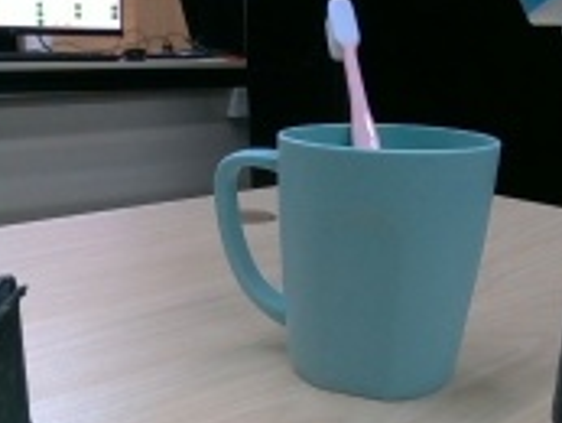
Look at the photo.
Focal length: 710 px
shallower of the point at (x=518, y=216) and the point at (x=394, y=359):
The point at (x=394, y=359).
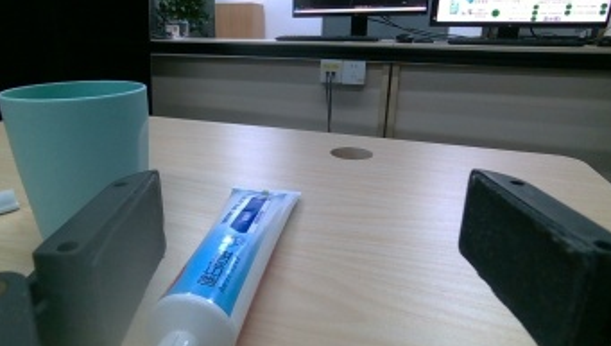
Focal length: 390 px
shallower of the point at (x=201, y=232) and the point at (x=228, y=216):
The point at (x=228, y=216).
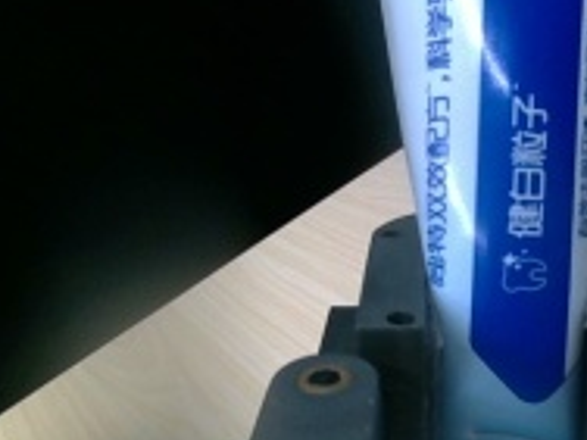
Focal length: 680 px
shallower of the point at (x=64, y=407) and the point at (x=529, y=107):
The point at (x=529, y=107).
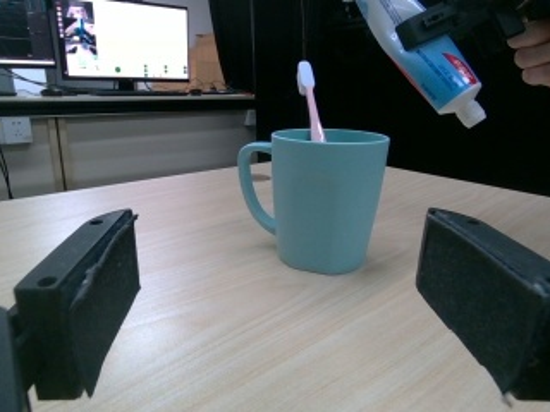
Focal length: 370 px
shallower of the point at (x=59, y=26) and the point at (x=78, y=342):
The point at (x=78, y=342).
